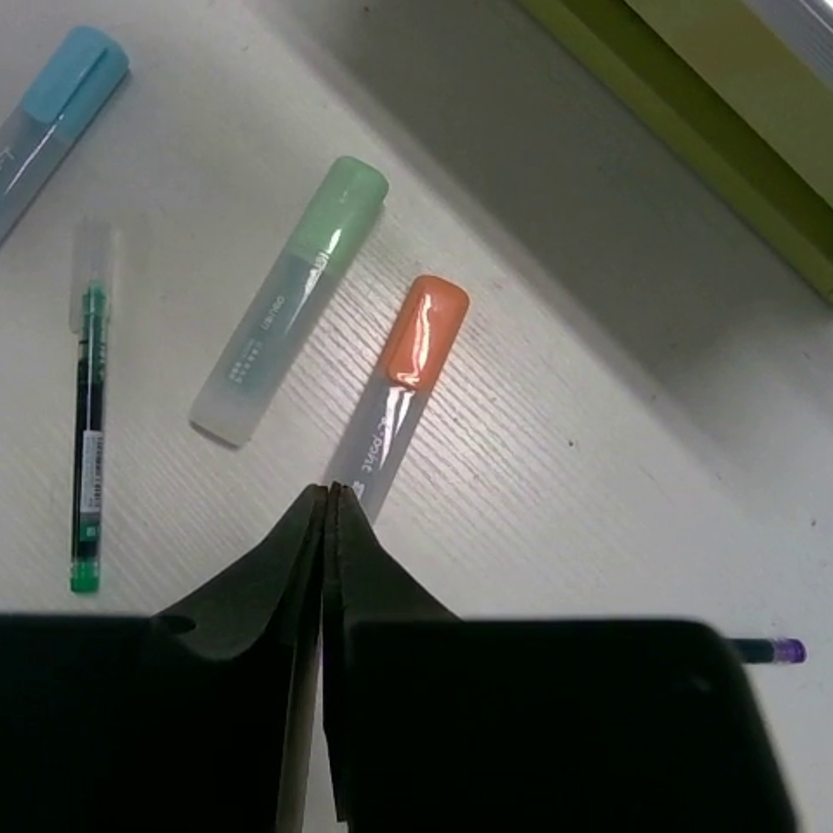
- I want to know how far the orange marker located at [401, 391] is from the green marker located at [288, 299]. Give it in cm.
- About 5.4 cm apart.
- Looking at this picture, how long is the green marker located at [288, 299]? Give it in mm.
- Approximately 118 mm.
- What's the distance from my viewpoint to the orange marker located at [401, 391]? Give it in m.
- Its depth is about 0.251 m.
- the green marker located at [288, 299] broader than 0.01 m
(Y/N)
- Y
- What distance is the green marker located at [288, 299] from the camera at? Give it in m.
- About 0.251 m.
